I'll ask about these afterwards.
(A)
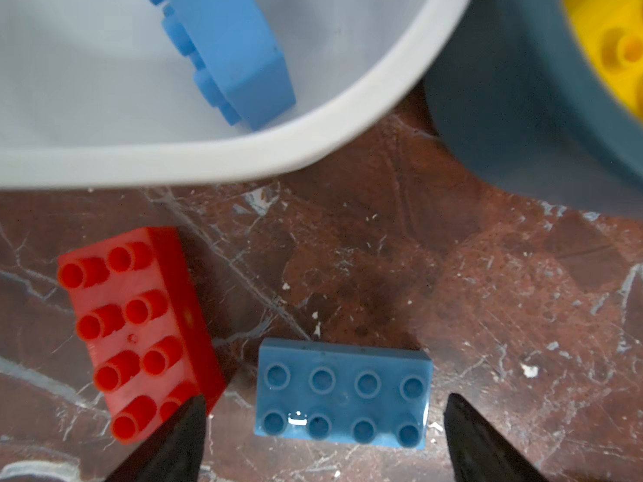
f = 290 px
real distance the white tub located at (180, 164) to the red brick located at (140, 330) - 7 cm
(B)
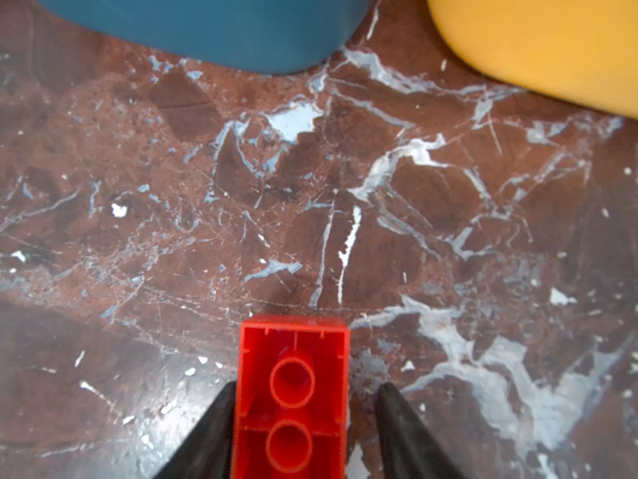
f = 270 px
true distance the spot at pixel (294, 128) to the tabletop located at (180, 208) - 5 cm
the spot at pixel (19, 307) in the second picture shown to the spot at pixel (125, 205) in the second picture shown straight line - 5 cm
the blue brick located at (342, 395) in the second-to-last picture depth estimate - 10 cm
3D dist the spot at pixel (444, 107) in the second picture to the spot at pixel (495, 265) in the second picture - 6 cm
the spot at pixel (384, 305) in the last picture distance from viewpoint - 10 cm
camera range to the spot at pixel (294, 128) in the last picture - 11 cm
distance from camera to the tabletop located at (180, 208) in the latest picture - 10 cm
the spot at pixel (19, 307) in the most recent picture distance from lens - 10 cm
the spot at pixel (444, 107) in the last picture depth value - 11 cm
